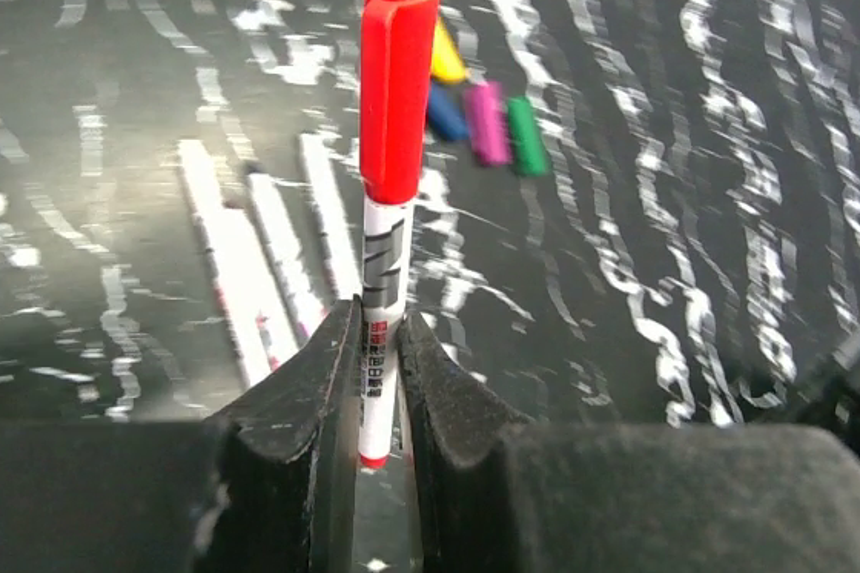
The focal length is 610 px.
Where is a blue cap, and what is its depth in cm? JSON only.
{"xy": [447, 122], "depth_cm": 29.3}
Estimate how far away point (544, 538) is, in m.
0.031
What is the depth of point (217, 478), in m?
0.041
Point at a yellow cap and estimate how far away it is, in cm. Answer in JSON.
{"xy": [447, 62], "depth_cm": 29.3}
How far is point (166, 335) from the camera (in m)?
0.236
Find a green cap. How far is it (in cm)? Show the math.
Pixel: (525, 137)
Endpoints: (520, 97), (533, 174)
Size in pixels = sqrt((533 - 520)^2 + (174 - 97)^2) = 78 px
Physical size ≈ 4.1 cm
Distance = focal length * physical size / size in pixels = 610 * 4.1 / 78 = 32.1 cm
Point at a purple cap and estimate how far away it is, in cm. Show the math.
Pixel: (484, 106)
Endpoints: (480, 83), (493, 165)
Size in pixels = sqrt((493 - 480)^2 + (165 - 83)^2) = 83 px
Physical size ≈ 4.2 cm
Distance = focal length * physical size / size in pixels = 610 * 4.2 / 83 = 30.9 cm
